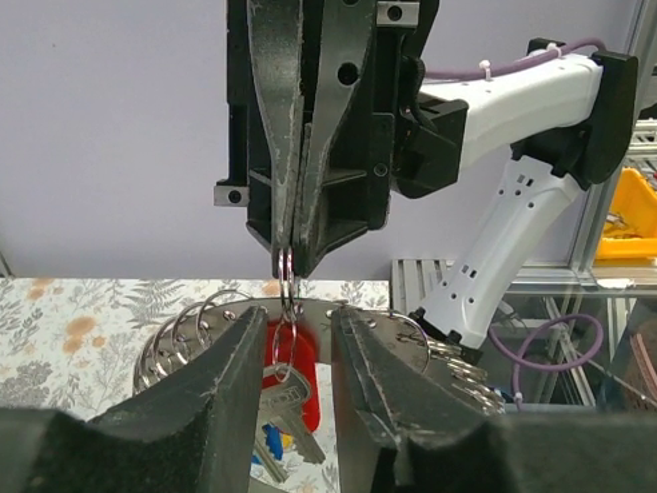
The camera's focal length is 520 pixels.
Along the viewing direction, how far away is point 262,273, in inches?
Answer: About 36.2 in.
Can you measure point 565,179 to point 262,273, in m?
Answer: About 0.555 m.
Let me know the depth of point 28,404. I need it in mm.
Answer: About 666 mm.
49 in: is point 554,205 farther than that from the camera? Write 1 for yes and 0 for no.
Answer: 0
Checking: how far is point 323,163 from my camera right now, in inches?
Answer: About 6.7 in.
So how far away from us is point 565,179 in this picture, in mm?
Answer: About 496 mm.
